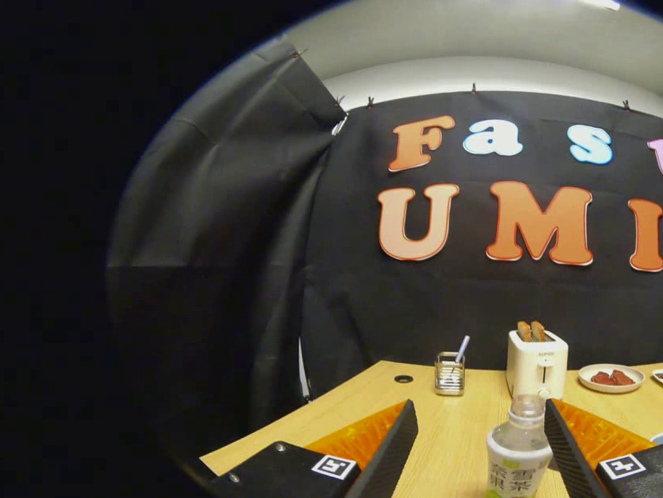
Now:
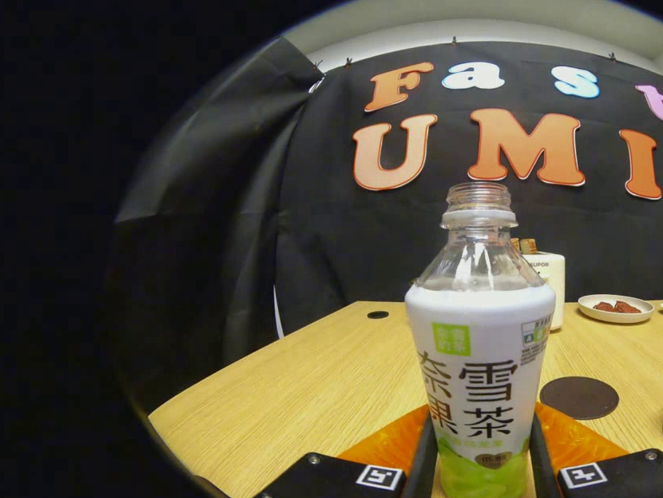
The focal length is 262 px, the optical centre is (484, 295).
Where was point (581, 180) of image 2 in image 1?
[589, 259]
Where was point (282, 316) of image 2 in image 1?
[306, 364]
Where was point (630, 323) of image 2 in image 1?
[621, 392]
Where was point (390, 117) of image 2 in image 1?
[413, 182]
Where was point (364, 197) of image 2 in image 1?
[389, 264]
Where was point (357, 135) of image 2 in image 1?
[382, 197]
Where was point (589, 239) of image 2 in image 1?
[594, 315]
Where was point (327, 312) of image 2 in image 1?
[352, 371]
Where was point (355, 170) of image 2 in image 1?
[380, 236]
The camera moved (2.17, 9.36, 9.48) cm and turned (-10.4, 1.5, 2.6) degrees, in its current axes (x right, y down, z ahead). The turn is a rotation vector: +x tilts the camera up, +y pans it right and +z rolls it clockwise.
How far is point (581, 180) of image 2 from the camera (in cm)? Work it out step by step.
Same point in image 1: (589, 259)
Lens distortion: too large to triangulate
Depth ≈ 65.9 cm
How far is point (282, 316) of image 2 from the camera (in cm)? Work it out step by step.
Same point in image 1: (306, 364)
Lens distortion: too large to triangulate
Depth ≈ 69.7 cm
